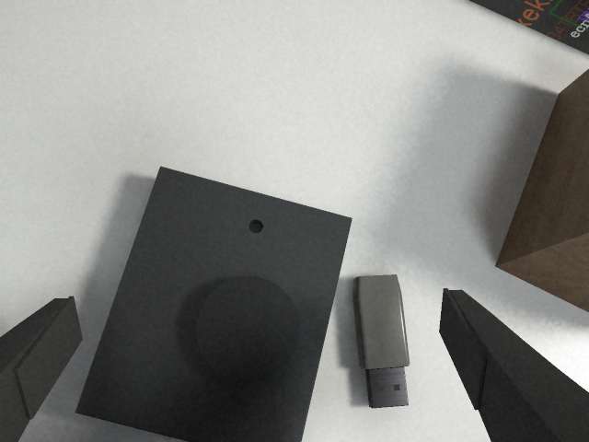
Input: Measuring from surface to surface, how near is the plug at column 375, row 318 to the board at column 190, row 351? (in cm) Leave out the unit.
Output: 0.7
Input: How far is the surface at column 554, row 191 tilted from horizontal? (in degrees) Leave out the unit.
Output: 90
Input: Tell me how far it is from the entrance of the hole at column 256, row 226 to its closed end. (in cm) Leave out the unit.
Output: 0.5
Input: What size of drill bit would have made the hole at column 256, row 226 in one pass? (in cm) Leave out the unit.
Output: 0.5
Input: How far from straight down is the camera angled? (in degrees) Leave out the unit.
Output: 16
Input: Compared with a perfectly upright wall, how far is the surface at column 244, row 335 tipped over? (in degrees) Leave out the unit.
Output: 90
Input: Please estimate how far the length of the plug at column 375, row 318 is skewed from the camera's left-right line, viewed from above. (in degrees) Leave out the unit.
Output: 86
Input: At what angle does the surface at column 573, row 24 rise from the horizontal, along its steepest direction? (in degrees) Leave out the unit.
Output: 90
